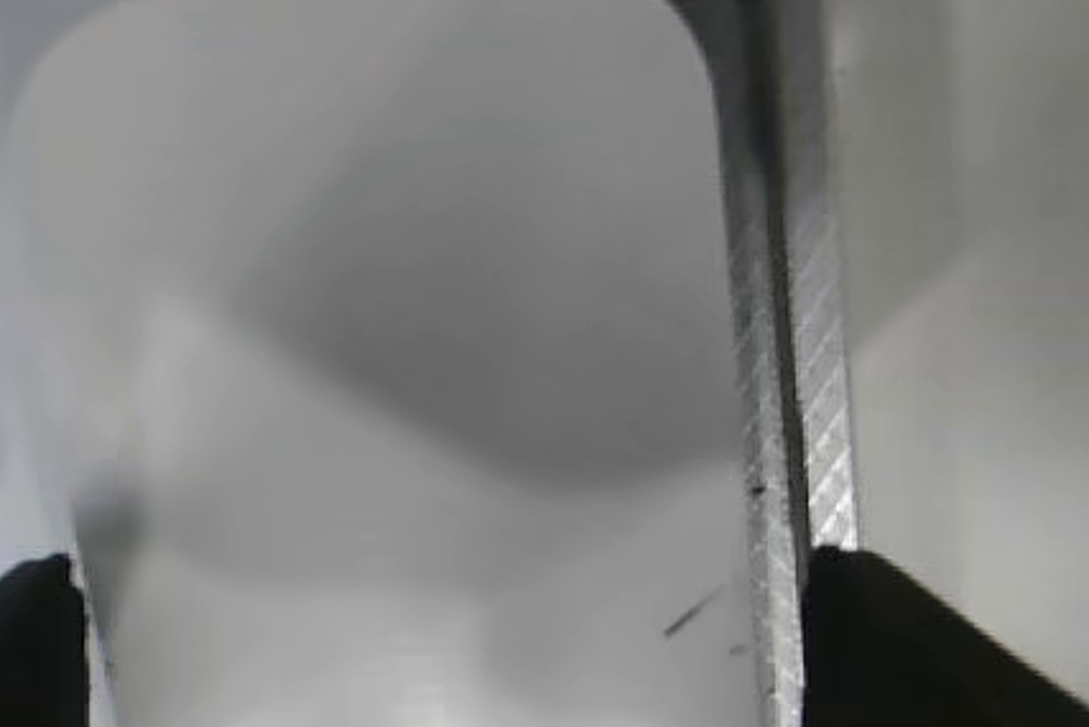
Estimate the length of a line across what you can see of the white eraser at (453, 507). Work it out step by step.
Real span ≈ 6.0 cm
Opposite edges: (81, 547), (745, 476)
Span in the image = sqrt((745 - 81)^2 + (547 - 476)^2) = 668 px
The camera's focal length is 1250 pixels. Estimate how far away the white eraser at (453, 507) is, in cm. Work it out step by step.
Depth = focal length * real span / span in the image = 1250 * 6.0 / 668 = 11.2 cm
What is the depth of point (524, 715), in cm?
11.5
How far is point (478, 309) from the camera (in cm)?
10.7
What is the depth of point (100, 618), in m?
0.12
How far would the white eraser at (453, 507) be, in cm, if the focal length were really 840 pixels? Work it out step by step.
Depth = focal length * real span / span in the image = 840 * 6.0 / 668 = 7.5 cm
